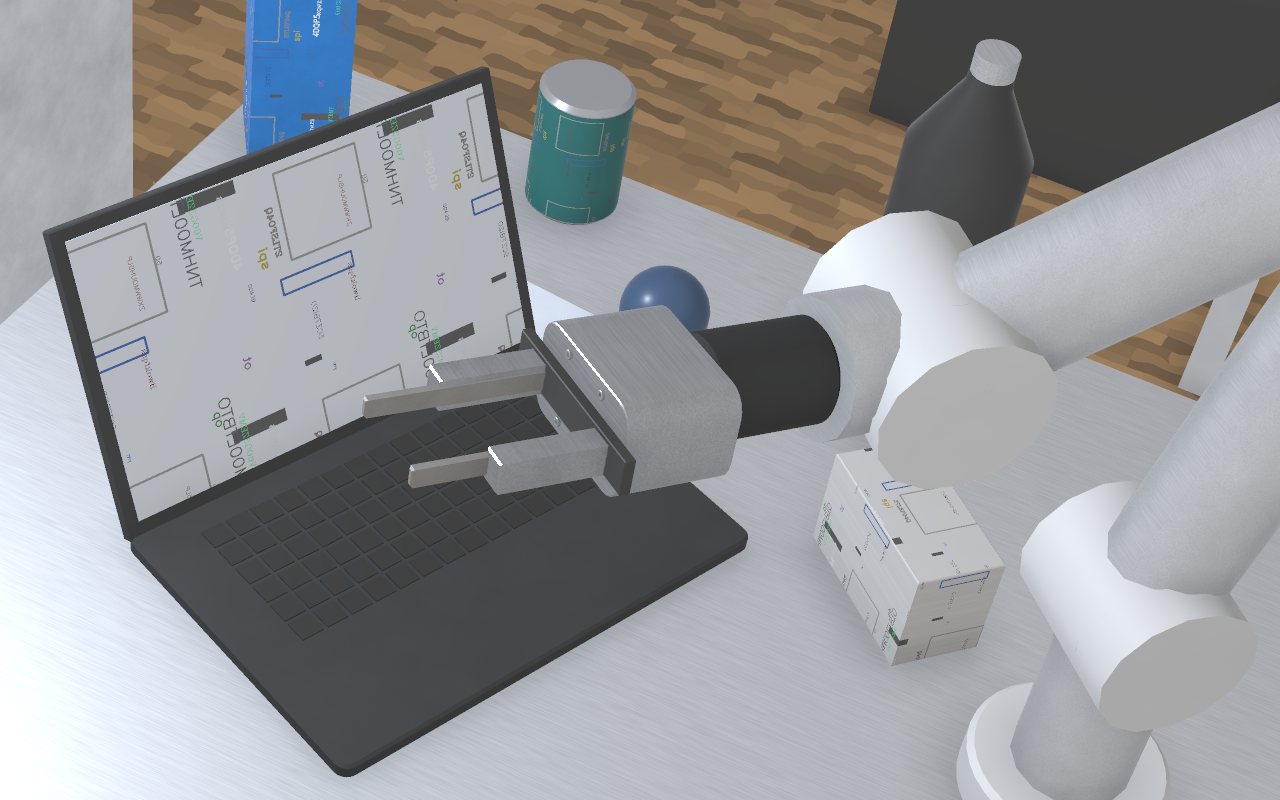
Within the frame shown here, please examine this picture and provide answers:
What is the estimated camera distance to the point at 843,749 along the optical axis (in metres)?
1.437

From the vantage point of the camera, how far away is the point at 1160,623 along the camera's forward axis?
125.1 cm

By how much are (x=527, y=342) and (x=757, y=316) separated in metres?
0.644

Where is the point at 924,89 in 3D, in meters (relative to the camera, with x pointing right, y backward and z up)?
(0.392, -3.158, 0.428)

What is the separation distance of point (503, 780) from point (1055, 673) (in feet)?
1.099

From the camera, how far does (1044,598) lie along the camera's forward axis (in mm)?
1323

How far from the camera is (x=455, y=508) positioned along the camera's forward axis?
1523 mm

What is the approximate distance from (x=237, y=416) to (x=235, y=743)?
23.1 centimetres

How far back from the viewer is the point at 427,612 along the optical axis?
4.763ft

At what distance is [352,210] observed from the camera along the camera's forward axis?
4.982 ft

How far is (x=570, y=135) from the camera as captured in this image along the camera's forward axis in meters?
1.725

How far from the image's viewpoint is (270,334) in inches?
58.92

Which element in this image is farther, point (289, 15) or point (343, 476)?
point (289, 15)

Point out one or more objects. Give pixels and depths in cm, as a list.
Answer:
- box (907, 559): 145.5 cm

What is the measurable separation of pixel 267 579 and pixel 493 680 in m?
0.161

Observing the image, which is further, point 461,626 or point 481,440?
point 481,440

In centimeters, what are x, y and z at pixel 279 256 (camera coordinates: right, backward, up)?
(-23.4, -148.8, 9.3)

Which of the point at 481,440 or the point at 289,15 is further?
the point at 289,15
